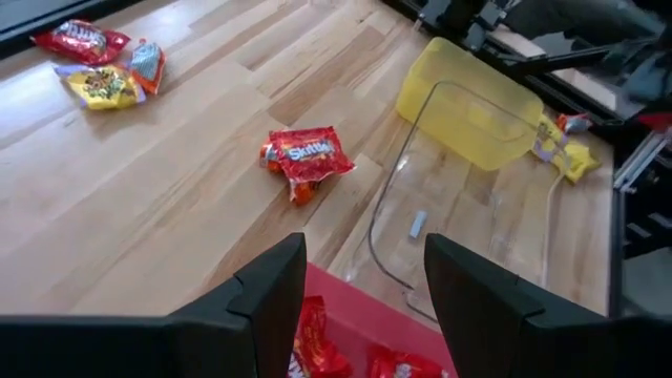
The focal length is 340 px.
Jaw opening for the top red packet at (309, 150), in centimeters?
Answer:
7.5cm
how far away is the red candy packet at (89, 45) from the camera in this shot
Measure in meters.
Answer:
0.374m
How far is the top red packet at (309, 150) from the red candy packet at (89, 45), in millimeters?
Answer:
271mm
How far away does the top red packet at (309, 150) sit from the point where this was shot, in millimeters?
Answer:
369mm
